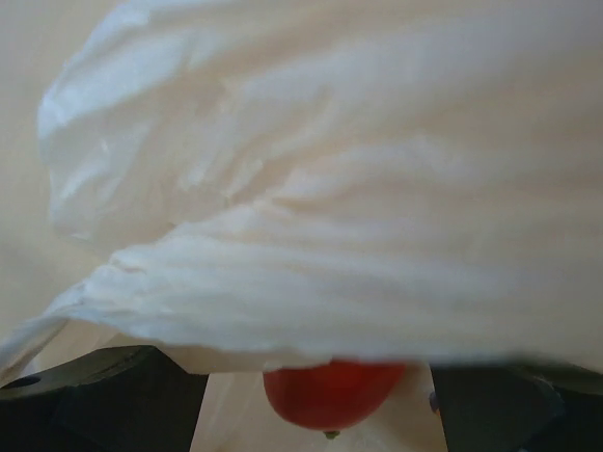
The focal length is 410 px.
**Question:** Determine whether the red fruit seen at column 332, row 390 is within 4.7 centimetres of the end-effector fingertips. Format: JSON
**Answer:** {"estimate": true}

